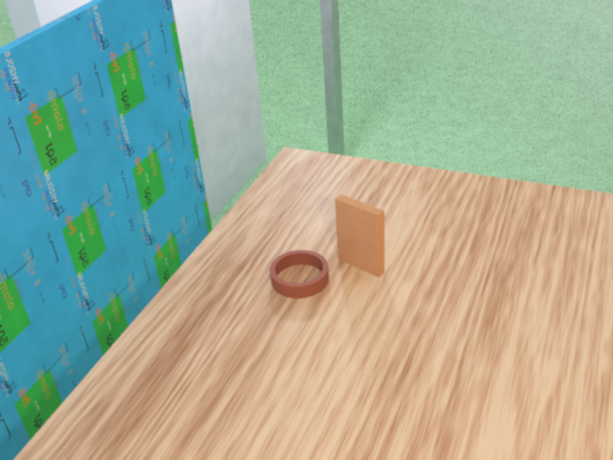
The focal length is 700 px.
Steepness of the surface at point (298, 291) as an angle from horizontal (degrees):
89
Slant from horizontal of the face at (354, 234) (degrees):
90
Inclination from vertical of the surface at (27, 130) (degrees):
0
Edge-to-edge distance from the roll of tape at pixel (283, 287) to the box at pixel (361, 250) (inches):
1.2
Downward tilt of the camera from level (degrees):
35
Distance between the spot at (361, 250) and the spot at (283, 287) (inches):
5.4
